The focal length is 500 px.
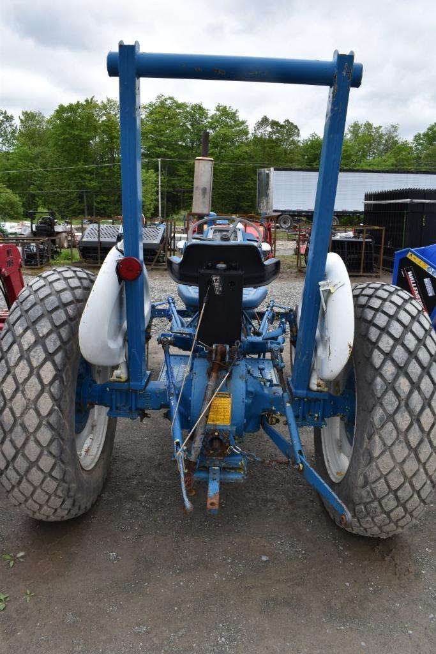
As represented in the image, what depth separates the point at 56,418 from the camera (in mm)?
2508

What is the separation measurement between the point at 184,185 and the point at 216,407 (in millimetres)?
45321

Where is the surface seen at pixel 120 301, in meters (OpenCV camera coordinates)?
(-0.52, -0.14, 2.65)

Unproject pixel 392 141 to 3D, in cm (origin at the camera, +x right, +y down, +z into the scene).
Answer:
(2515, -2676, 7212)

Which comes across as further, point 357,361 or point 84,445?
point 84,445

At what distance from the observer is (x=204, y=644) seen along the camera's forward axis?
217 cm

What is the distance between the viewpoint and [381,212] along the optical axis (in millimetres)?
17078

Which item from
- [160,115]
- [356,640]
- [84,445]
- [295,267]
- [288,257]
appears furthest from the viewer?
[160,115]

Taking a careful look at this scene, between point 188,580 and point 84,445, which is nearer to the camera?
point 188,580

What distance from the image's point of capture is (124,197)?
7.43ft

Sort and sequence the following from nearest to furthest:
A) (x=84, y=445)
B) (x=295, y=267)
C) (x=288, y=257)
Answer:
(x=84, y=445)
(x=295, y=267)
(x=288, y=257)

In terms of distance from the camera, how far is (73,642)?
2.16 metres

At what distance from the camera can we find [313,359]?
8.70 feet

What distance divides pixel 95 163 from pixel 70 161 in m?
2.19

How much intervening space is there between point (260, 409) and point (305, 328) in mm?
601

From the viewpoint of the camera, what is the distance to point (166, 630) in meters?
2.24

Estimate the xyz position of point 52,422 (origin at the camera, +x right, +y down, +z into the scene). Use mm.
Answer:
(-829, 477, 2496)

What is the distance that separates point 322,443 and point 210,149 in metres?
43.2

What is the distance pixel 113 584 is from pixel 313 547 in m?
1.11

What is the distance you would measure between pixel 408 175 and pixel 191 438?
31580 millimetres

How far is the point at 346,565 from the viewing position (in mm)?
2676

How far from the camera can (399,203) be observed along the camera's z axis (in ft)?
51.8

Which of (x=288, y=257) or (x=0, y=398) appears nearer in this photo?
(x=0, y=398)
